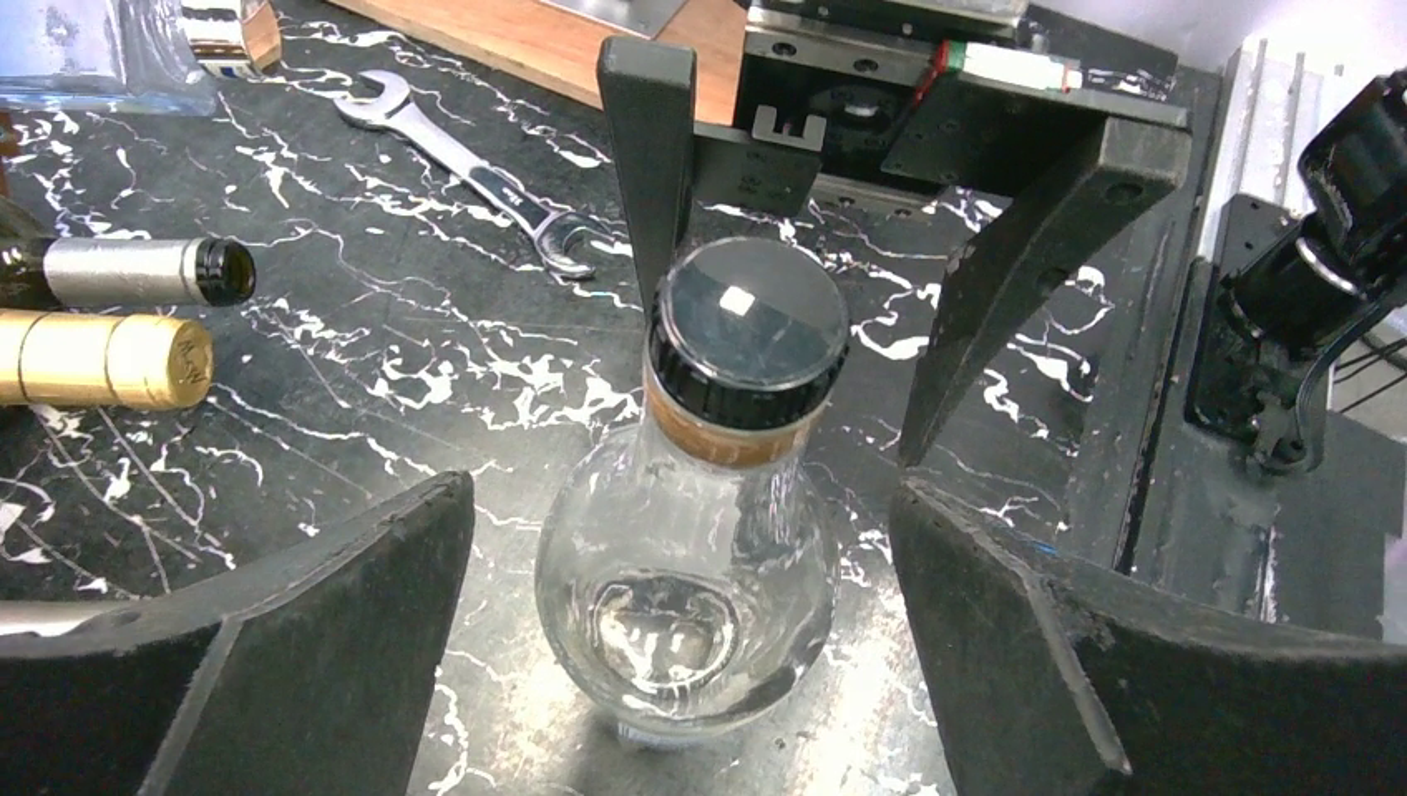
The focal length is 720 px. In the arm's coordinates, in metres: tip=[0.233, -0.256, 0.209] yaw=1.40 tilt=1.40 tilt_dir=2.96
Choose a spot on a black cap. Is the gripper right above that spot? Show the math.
Black cap: pixel (749, 319)
Where the gripper would land: (679, 490)
Offset right in the picture ≈ 0.006 m
Offset up in the picture ≈ 0.000 m
Picture right, in the arm's axes = (cos(yaw), sin(yaw)) = (cos(1.40), sin(1.40)) = (0.170, 0.985)
Picture up, in the arm's axes = (-sin(yaw), cos(yaw)) = (-0.985, 0.170)
Move = offset right × picture right + offset up × picture up = 0.006 × (0.170, 0.985) + 0.000 × (-0.985, 0.170) = (0.001, 0.006) m
New position = tip + move = (0.233, -0.256) + (0.001, 0.006) = (0.234, -0.250) m
Length of the move = √(0.001² + 0.006²) = 0.006 m
Lined up (within 0.02 m)? 0.006 < 0.02, so yes
